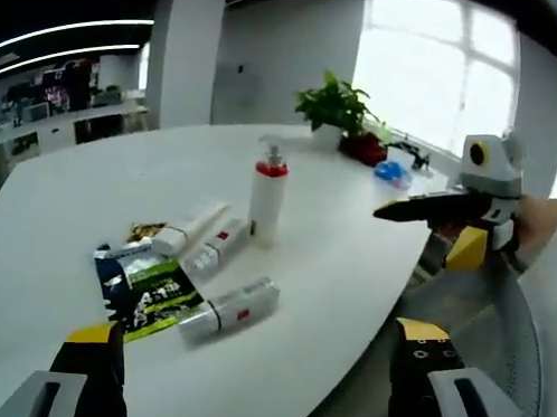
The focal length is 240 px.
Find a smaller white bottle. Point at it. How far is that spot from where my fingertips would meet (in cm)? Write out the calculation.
Where the fingertips would meet: at (245, 315), depth ≈ 12.4 cm
Smaller white bottle: at (270, 171), depth ≈ 30.9 cm
Forward = object depth - fingertip depth = 30.9 - 12.4 = 18.5 cm
Right of the fingertips ≈ 2.9 cm
Down from the fingertips ≈ -12.0 cm
Distance = √(forward² + right² + down²) = √(18.5² + 2.9² + (-12.0)²) = 22.2 cm
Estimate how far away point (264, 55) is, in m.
2.50
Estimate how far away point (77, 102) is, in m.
2.70
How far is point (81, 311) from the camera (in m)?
0.22
